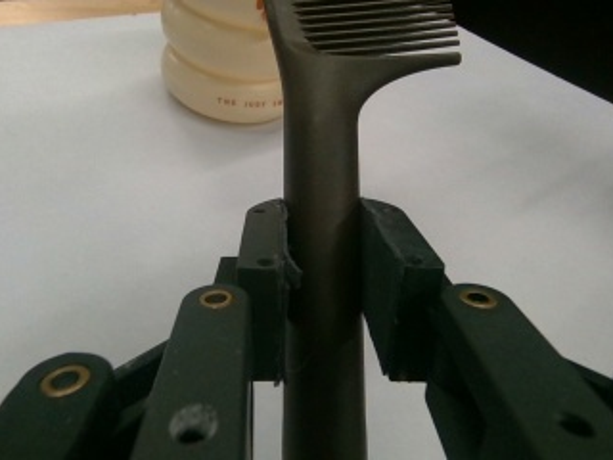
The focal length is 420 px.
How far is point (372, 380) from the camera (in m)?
0.179
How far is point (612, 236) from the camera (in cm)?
28.4
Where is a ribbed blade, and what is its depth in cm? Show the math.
Location: (355, 27)
Edges: (301, 27), (454, 27)
Size in pixels = 454 − 301 = 153 px
True size ≈ 3.7 cm
Depth = focal length × true size / size in pixels = 420 × 3.7 / 153 = 10.2 cm
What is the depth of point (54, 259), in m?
0.188
